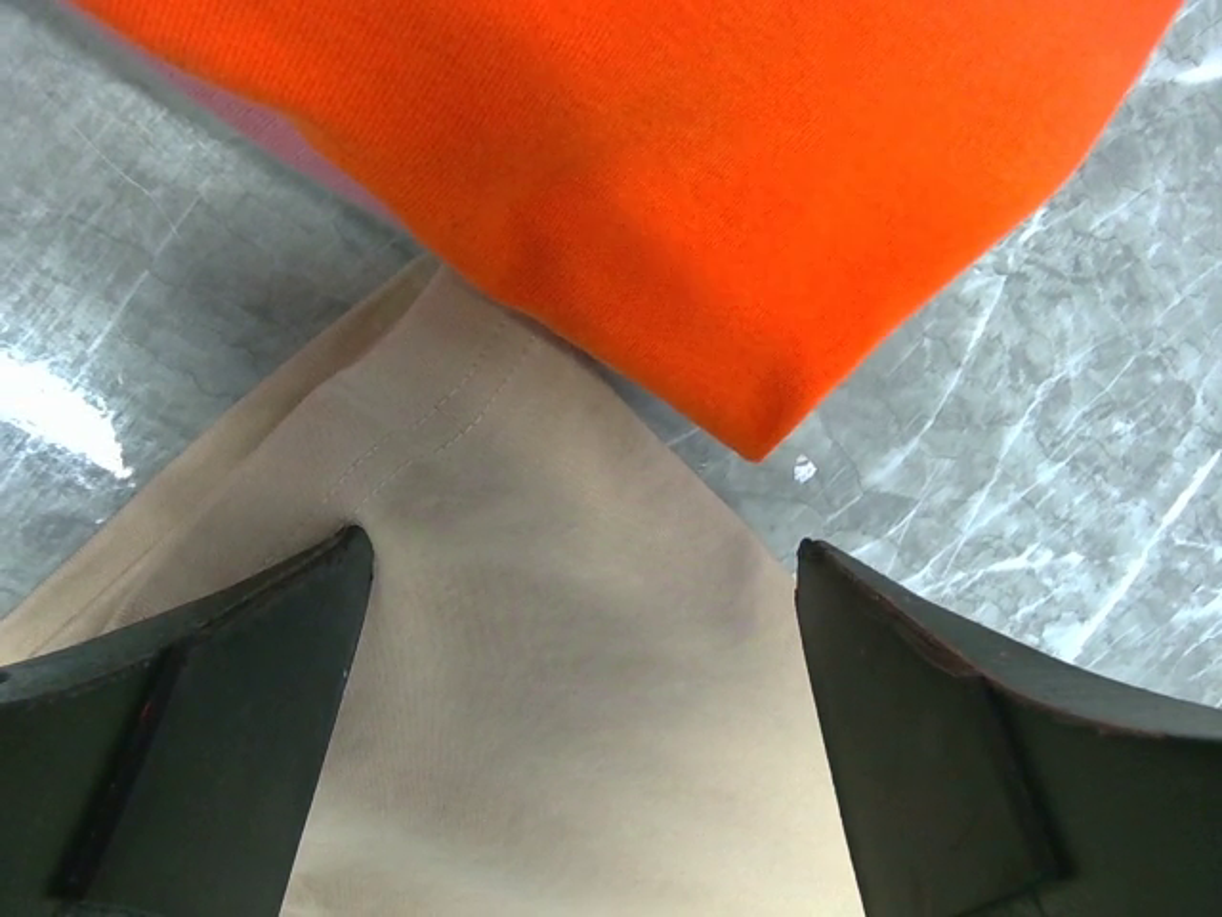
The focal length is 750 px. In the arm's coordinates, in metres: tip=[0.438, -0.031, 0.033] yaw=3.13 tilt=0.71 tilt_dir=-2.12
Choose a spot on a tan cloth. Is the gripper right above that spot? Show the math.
Tan cloth: pixel (579, 730)
Going straight down, the gripper lands at: (552, 525)
Error right in the image ≈ 0.008 m
Error up in the image ≈ -0.059 m
Image right, in the arm's axes = (cos(yaw), sin(yaw)) = (cos(3.13), sin(3.13)) = (-1.000, 0.012)
Image up, in the arm's axes = (-sin(yaw), cos(yaw)) = (-0.012, -1.000)
Move = error right * image right + error up * image up = 0.008 * (-1.000, 0.012) + (-0.059) * (-0.012, -1.000) = (-0.007, 0.059) m
New position = tip + move = (0.438, -0.031) + (-0.007, 0.059) = (0.431, 0.028) m
Length of the move = sqrt((-0.007)^2 + 0.059^2) = 0.059 m
Lined up (within 0.02 m)? 0.059 >= 0.02, so no
